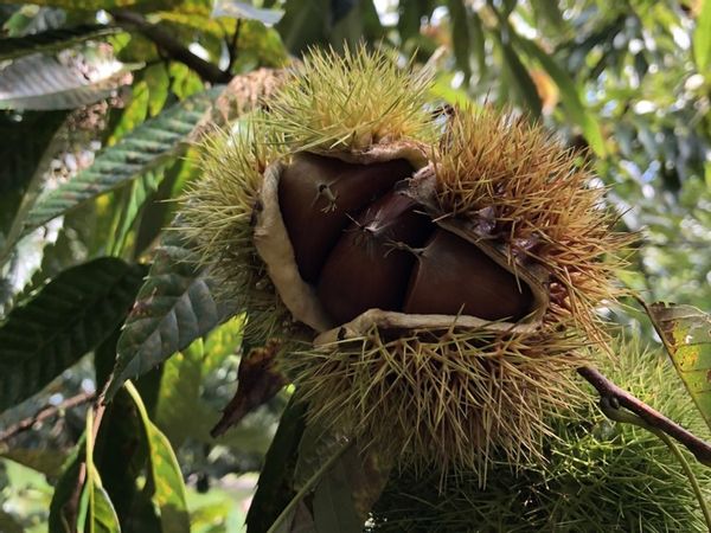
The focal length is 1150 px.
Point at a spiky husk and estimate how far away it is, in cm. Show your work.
Pixel: (473, 191)
Edge pixels: (277, 95), (548, 432)
Size in pixels = √((548 − 277)² + (432 − 95)²) = 432 px
Real size ≈ 9.7 cm
Distance from the camera = focal length × real size / size in pixels = 1150 × 9.7 / 432 = 25.8 cm
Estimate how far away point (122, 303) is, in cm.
33.9
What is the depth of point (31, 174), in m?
0.370
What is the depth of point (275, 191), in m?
0.260
